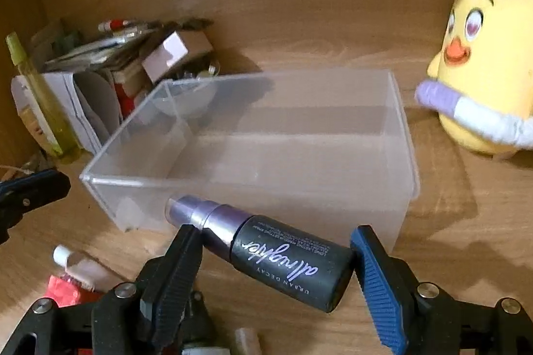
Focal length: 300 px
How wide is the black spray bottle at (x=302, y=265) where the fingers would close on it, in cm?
I'd estimate 2 centimetres.
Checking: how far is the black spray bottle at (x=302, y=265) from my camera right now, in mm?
The depth is 97 millimetres.
